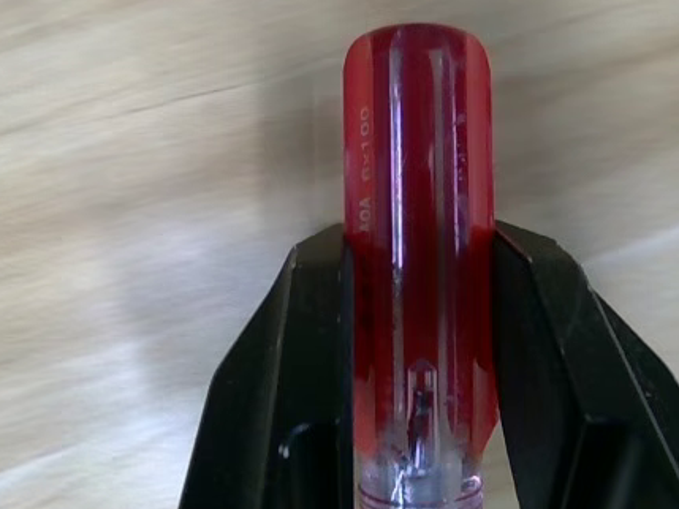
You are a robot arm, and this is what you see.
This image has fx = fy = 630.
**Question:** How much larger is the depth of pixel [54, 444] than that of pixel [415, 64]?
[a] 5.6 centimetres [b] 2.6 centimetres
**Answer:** [b] 2.6 centimetres

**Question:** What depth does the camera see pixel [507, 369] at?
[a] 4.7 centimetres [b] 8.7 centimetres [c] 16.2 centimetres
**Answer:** [b] 8.7 centimetres

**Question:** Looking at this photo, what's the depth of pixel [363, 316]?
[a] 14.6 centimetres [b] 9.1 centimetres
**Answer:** [b] 9.1 centimetres

